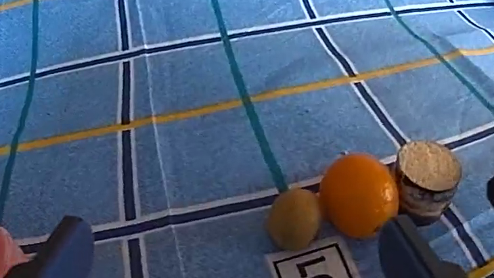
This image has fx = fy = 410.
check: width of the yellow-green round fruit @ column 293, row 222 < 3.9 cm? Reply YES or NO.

YES

